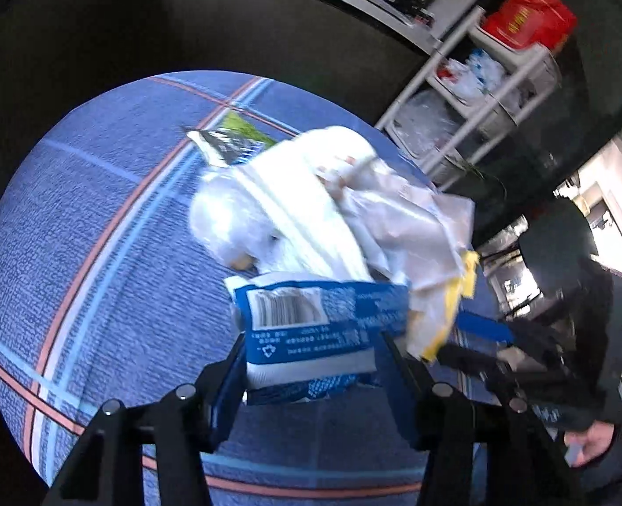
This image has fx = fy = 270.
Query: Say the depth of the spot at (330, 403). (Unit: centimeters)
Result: Approximately 15.4 cm.
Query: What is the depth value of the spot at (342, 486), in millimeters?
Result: Approximately 122 mm.
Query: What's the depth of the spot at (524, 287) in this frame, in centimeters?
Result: Approximately 222.8 cm.
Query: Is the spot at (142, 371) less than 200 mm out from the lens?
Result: Yes.
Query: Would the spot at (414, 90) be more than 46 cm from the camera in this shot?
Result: Yes.
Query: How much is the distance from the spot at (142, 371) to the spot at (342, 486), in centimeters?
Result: Approximately 13.8 cm.
